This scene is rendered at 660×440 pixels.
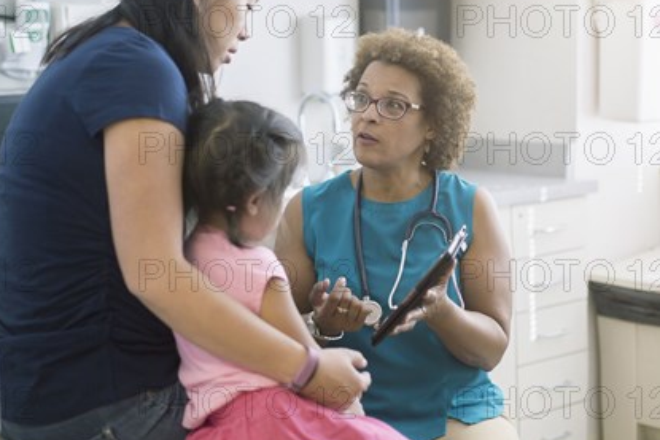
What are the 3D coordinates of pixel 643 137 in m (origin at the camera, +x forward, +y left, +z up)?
(3.92, -1.02, 0.27)

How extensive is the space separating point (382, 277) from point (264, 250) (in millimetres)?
459

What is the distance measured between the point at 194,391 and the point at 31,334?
0.81 ft

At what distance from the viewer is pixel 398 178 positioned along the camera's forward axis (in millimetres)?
2195

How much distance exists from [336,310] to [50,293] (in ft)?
1.58

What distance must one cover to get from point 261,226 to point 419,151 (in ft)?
1.98

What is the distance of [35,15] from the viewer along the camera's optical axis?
293 centimetres

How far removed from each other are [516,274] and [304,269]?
1.35m

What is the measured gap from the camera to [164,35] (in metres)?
1.73

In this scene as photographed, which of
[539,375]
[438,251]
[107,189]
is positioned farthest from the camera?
[539,375]

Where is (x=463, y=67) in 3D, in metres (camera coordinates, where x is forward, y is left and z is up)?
(2.26, -0.25, 0.29)

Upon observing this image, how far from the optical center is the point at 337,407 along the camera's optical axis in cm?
165

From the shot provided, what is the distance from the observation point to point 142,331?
1688mm

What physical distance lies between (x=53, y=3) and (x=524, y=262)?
58.4 inches

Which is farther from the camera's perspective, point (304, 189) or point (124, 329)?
point (304, 189)

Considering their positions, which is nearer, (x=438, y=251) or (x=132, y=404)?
(x=132, y=404)

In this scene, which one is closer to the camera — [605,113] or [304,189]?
[304,189]

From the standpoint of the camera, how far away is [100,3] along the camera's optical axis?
3081mm

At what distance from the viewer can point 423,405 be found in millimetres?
2053

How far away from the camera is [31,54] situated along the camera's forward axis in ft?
9.67

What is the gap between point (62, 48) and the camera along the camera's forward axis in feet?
5.60

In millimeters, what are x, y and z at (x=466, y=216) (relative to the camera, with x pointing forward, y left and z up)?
(2132, -243, 6)

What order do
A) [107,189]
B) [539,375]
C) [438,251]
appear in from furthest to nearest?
[539,375]
[438,251]
[107,189]
